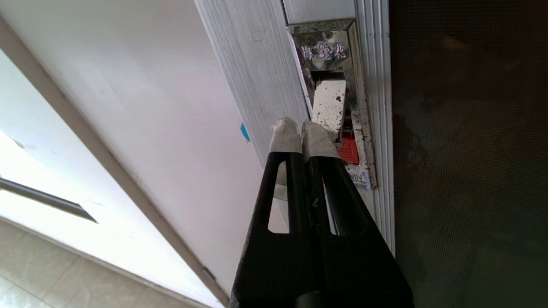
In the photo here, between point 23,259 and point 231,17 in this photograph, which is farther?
point 23,259

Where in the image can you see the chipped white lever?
(328, 104)

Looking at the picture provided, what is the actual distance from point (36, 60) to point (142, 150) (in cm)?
28.5

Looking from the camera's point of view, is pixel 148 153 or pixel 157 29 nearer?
pixel 157 29

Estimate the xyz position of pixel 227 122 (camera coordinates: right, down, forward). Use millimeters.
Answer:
(-78, -53, 559)

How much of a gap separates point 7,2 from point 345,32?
719 millimetres

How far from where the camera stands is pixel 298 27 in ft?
0.422

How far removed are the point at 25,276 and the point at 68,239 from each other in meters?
0.477

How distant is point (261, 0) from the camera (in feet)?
0.417

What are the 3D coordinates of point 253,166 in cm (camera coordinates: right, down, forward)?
(-3.8, 2.2, 61.6)

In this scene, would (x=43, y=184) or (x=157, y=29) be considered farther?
(x=43, y=184)

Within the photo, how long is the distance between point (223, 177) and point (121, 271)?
4.778 feet

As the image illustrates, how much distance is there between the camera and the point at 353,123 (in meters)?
0.148

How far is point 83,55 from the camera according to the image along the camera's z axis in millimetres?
598

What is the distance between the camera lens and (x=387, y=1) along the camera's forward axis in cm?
11.1

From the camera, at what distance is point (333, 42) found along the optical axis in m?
0.126

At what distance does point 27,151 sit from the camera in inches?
40.80

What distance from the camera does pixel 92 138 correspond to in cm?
82.3
